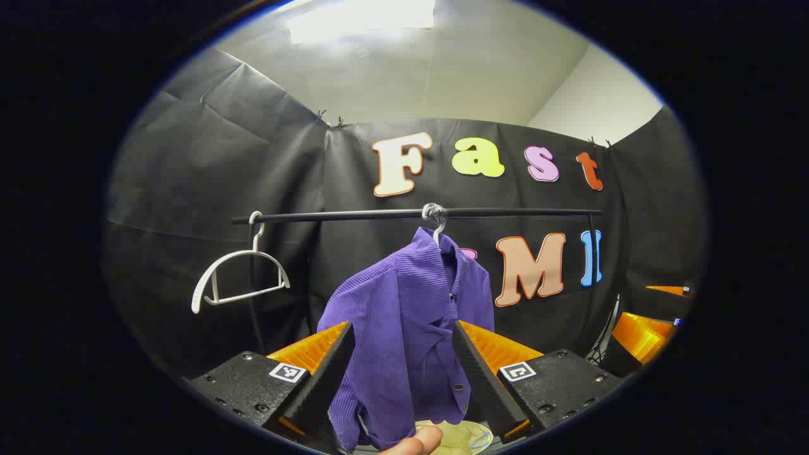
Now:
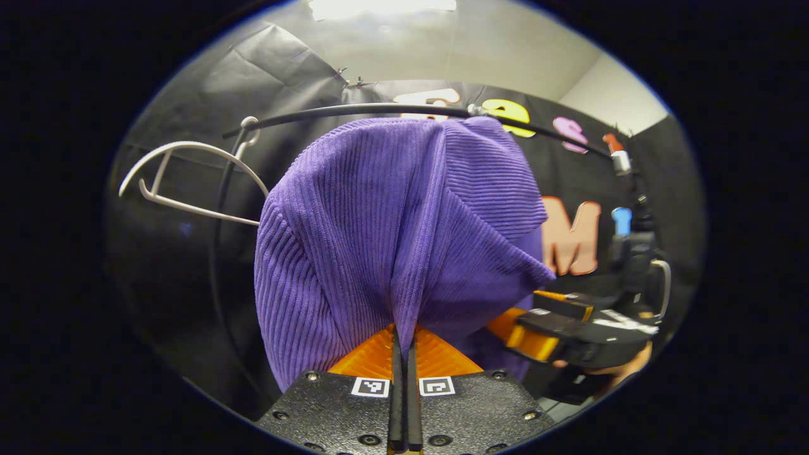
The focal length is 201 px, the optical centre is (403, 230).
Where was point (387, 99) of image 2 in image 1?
[366, 145]
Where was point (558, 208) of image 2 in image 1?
[522, 245]
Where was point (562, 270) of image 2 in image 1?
[529, 295]
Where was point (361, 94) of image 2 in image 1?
[343, 138]
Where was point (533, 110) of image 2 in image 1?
[504, 144]
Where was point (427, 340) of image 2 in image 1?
hidden
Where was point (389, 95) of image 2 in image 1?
[368, 141]
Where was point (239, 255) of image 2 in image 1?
[260, 305]
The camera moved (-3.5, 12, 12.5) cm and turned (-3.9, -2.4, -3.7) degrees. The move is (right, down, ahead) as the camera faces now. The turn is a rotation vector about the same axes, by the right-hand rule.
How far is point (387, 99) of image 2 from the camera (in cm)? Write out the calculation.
Same point in image 1: (366, 145)
Lens distortion: too large to triangulate
Estimated depth ≈ 65.6 cm
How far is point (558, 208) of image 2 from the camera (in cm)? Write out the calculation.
Same point in image 1: (522, 245)
Lens distortion: too large to triangulate
Estimated depth ≈ 48.8 cm
